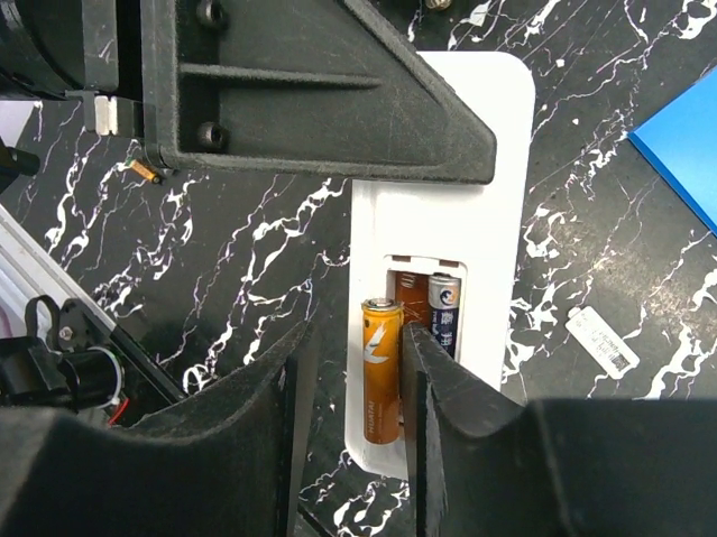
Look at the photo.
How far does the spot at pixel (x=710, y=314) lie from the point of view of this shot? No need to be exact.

33 cm

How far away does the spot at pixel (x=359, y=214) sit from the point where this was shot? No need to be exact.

14 cm

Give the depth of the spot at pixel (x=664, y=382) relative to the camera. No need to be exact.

34 cm

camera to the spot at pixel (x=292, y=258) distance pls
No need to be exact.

46 cm

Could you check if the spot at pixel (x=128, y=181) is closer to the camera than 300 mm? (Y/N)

N

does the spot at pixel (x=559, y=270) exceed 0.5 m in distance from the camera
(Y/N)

N

